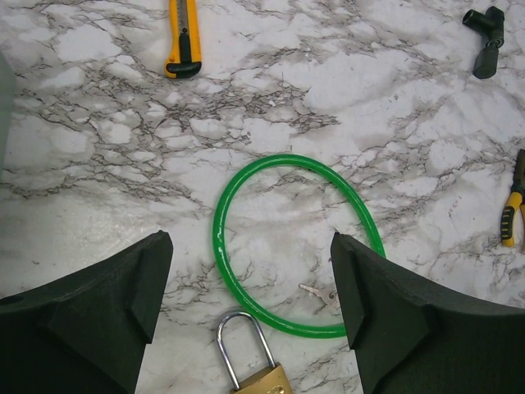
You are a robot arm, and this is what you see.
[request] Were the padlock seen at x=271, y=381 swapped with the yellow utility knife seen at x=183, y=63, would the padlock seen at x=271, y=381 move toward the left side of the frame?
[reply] Yes
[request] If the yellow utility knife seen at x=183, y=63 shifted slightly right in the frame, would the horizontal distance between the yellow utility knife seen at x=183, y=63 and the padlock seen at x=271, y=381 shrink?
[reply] Yes
